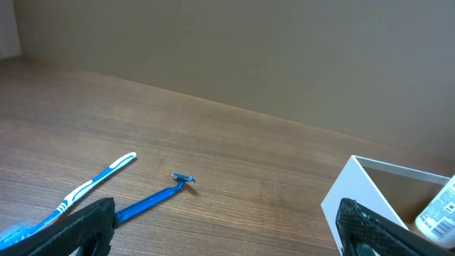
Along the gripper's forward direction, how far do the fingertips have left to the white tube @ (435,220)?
It's 16.0 cm.
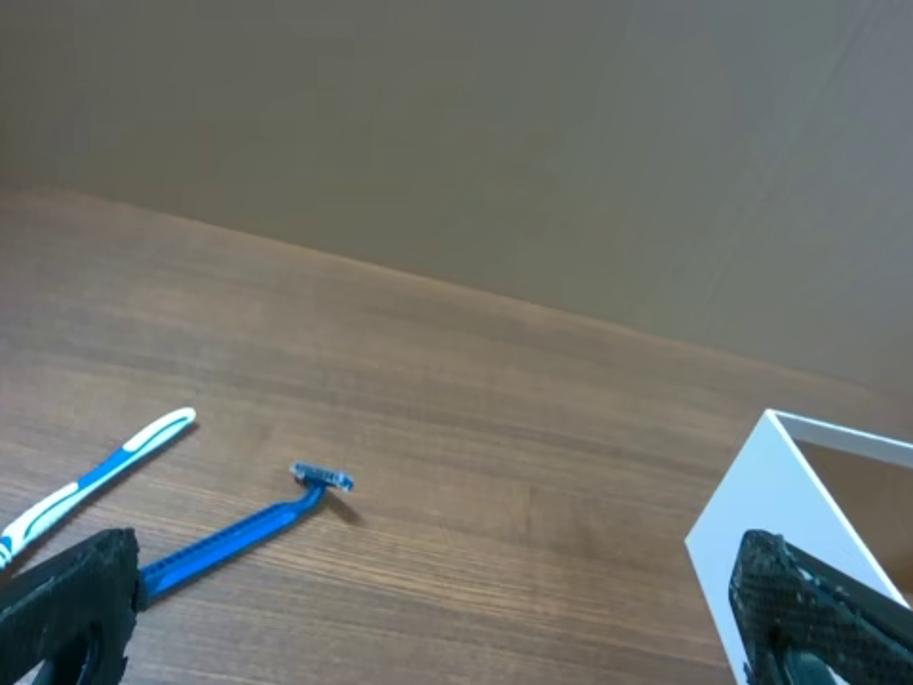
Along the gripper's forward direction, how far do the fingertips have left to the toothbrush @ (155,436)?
It's 21.1 cm.
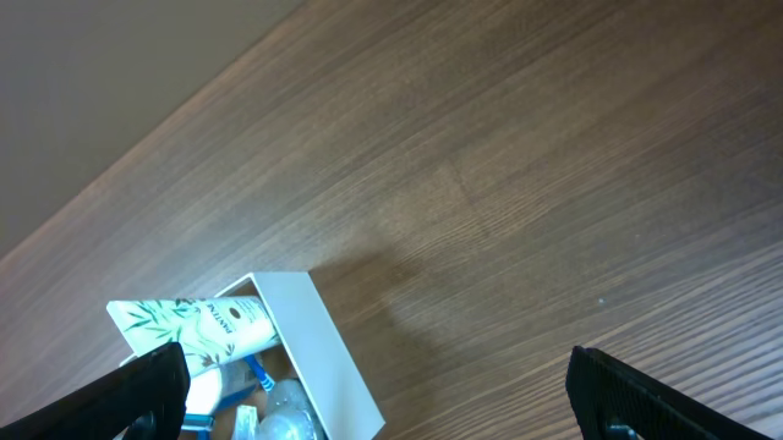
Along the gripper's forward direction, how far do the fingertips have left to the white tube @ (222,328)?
It's 17.4 cm.
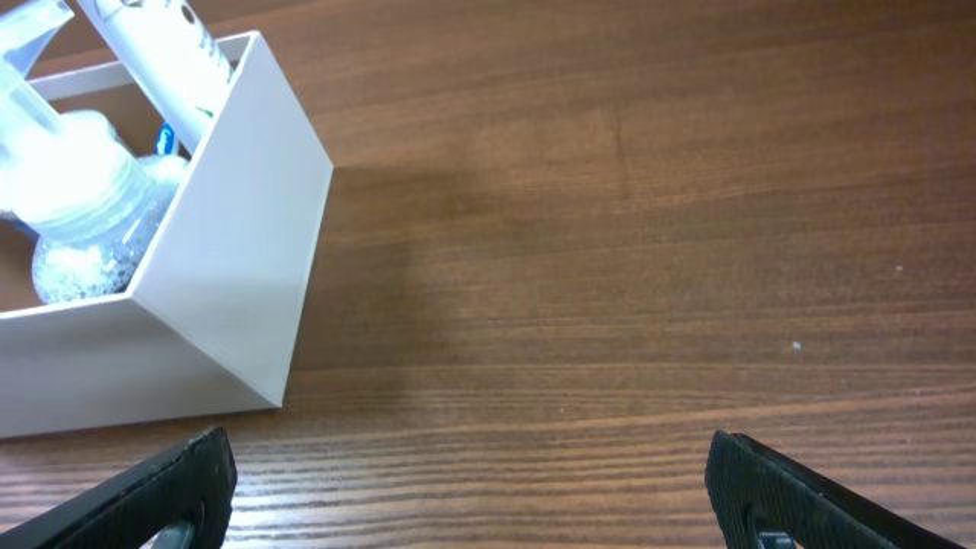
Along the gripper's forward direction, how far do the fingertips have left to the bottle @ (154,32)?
It's 17.0 cm.
